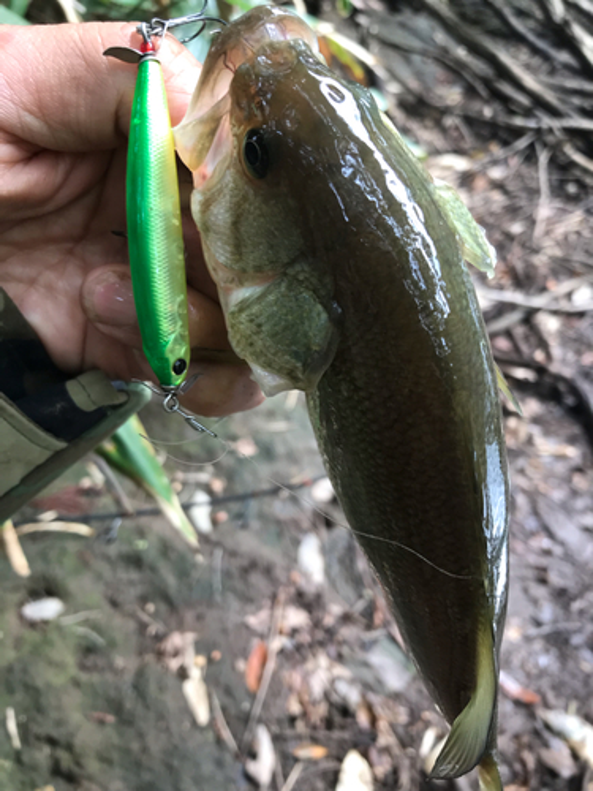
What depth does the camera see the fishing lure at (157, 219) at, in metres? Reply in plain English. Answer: Measured from the camera, the fishing lure at (157, 219) is 0.173 m away.
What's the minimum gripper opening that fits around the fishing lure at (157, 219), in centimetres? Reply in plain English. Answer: To fit around the fishing lure at (157, 219), the fingers should spread 1.2 cm.
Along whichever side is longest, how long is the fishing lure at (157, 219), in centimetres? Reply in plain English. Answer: The longest measurement of the fishing lure at (157, 219) is around 9.3 cm.
